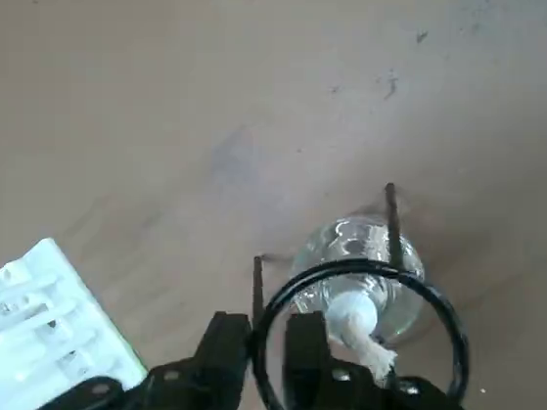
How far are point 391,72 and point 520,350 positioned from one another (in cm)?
20.1

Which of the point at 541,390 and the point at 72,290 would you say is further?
the point at 72,290

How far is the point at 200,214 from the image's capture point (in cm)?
28.6

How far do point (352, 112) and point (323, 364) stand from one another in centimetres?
18.3

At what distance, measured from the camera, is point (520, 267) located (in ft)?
0.765

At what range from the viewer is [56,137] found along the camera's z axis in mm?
311

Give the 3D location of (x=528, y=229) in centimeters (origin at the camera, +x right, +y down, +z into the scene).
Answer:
(16.2, 1.5, 23.0)

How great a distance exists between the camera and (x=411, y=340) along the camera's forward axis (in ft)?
0.839

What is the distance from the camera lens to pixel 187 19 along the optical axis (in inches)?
10.74

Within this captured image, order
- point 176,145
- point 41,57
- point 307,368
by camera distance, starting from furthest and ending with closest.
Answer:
point 41,57 > point 176,145 > point 307,368

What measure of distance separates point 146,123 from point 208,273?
122 millimetres

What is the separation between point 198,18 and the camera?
0.887ft

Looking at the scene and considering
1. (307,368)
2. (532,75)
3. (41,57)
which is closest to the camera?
(307,368)

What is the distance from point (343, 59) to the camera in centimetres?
24.8

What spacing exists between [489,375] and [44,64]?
402 millimetres

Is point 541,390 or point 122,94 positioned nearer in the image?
point 541,390

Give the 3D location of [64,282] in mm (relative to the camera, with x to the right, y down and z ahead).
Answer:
(-173, 64, 319)

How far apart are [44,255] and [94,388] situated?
27.1 centimetres

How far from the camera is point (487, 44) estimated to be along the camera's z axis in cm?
22.5

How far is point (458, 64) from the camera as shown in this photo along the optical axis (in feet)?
0.757

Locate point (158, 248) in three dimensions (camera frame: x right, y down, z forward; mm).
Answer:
(-89, 34, 298)

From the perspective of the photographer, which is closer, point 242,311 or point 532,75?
point 532,75

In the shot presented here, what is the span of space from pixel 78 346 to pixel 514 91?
0.376 meters
